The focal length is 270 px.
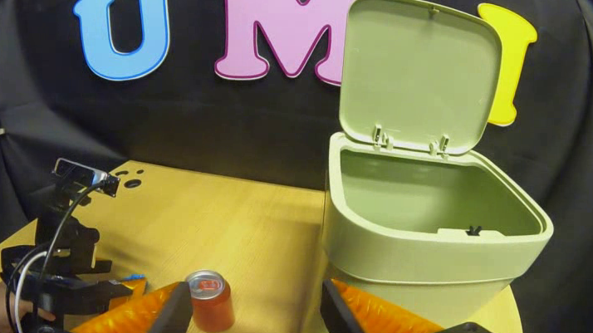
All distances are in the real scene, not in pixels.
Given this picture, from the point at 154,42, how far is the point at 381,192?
0.557 metres

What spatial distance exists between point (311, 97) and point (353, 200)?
0.267m

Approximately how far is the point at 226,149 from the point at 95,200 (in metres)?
0.397

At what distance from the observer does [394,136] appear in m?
0.299

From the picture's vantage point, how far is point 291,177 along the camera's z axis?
671 millimetres

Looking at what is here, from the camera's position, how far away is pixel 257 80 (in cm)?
51.5

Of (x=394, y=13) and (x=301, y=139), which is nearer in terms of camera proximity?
(x=394, y=13)

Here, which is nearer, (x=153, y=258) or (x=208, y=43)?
(x=153, y=258)

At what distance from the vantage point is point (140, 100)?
1.905 ft

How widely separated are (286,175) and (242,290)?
355mm

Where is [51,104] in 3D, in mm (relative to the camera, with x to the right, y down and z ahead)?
(-788, -251, 577)

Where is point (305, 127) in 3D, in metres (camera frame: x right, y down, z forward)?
(0.020, -0.095, 0.568)

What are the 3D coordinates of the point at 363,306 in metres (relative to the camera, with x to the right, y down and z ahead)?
(0.035, 0.074, 0.109)

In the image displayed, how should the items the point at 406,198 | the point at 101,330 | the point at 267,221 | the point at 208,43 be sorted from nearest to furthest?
1. the point at 101,330
2. the point at 406,198
3. the point at 208,43
4. the point at 267,221

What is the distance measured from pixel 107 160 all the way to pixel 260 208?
57.0cm

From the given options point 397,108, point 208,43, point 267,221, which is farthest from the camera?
point 267,221

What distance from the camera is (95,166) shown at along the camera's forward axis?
0.719 meters

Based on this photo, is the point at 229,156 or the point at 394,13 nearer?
the point at 394,13

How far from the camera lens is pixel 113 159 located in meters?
0.733

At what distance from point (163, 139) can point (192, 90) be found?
20.4cm

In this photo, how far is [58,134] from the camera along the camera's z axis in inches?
24.23

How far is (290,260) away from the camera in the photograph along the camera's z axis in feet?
1.523

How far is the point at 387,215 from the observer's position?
36.9 centimetres
